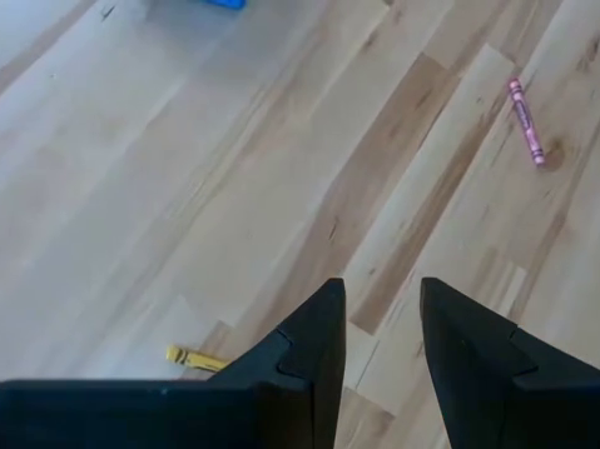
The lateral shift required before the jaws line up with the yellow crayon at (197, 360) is 11.3 cm left.
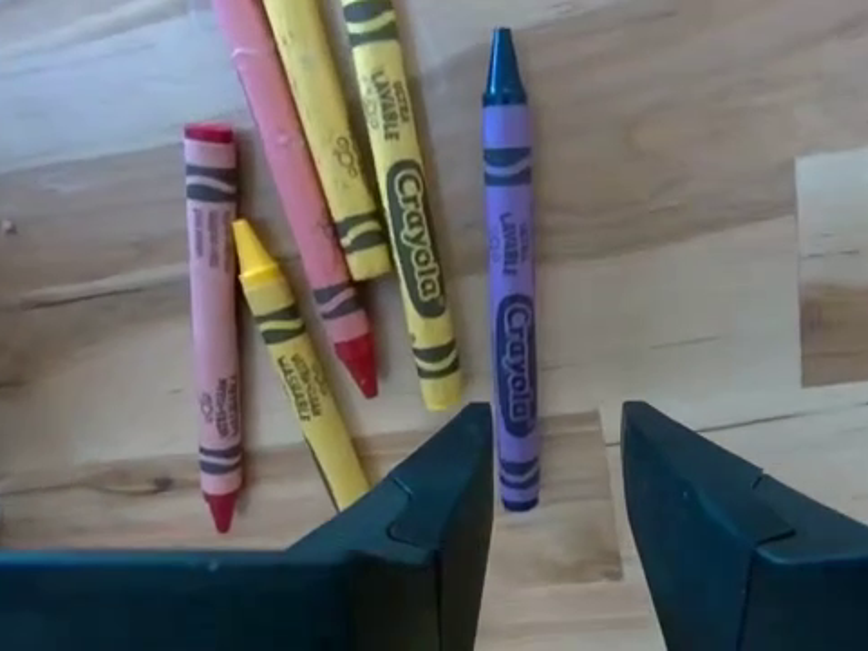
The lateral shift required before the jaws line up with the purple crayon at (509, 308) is 1.0 cm left.
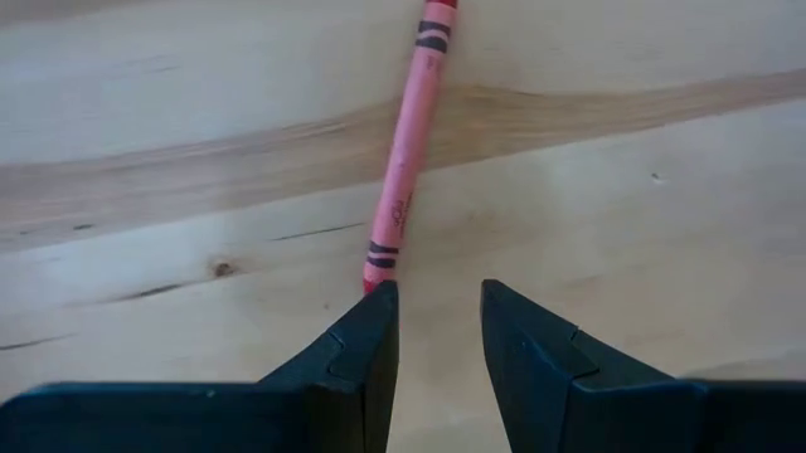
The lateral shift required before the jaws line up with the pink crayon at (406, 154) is 1.0 cm left.
